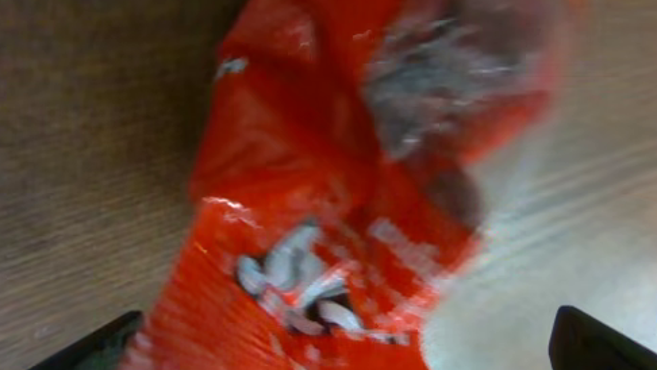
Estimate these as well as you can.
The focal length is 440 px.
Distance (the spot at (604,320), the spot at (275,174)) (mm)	255
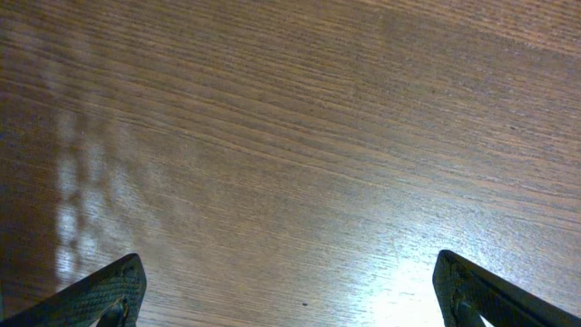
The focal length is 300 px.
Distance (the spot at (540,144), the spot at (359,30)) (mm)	138
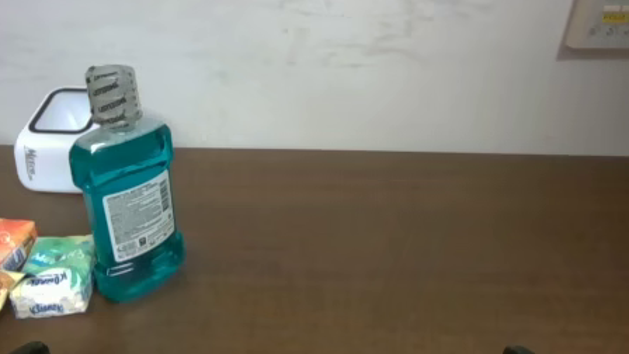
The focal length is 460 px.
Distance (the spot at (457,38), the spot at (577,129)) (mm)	216
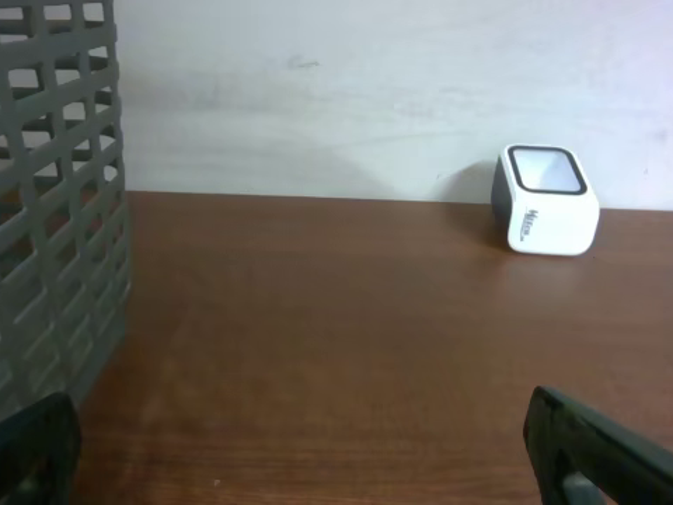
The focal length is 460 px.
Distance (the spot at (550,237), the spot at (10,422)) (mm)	521
